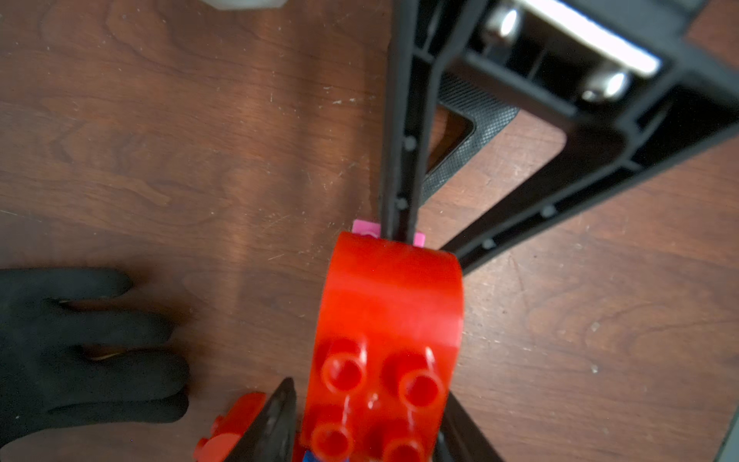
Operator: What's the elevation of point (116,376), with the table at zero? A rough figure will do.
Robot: 2cm.
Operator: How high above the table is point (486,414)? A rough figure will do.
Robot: 0cm.
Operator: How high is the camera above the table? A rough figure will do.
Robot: 15cm.
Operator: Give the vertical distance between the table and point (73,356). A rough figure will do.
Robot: 2cm.
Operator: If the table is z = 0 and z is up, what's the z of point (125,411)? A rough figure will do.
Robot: 2cm.
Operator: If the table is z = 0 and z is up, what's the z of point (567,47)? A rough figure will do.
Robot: 10cm.
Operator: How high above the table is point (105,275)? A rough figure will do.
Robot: 2cm.
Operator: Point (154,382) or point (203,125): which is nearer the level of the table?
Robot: Point (203,125).
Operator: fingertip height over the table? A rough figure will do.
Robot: 7cm.
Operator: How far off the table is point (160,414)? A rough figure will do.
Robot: 2cm.
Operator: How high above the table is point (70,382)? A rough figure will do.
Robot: 3cm.
